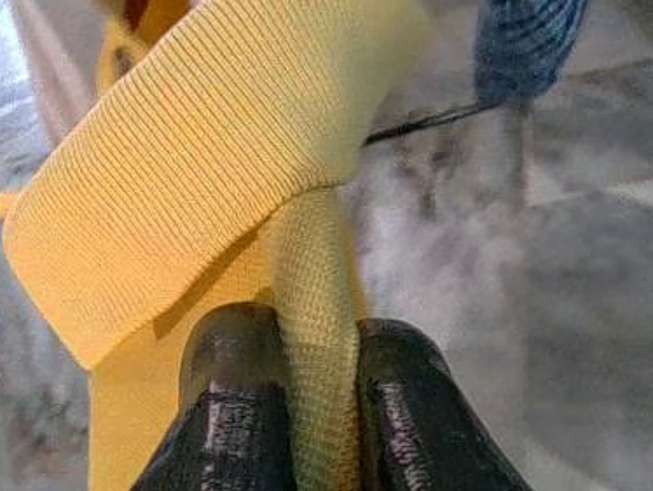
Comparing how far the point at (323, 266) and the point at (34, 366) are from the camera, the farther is the point at (34, 366).
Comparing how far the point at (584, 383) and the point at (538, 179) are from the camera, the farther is the point at (538, 179).
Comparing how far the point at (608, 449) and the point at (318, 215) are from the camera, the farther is the point at (608, 449).
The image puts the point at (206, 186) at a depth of 4.0 inches.
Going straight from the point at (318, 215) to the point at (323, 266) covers 0.4 inches.
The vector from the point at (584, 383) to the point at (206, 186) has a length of 38.4 inches.
